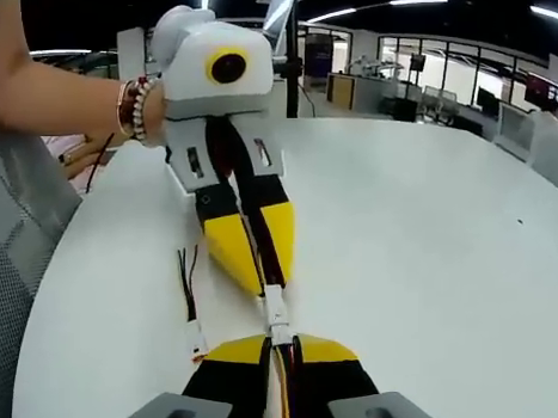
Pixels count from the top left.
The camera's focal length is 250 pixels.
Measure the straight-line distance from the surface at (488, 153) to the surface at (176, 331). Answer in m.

0.858 m

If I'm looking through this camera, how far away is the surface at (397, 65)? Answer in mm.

4286 mm

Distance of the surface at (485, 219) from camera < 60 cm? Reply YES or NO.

YES

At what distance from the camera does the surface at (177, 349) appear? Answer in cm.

12.5 cm

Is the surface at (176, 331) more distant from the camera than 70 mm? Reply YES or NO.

YES

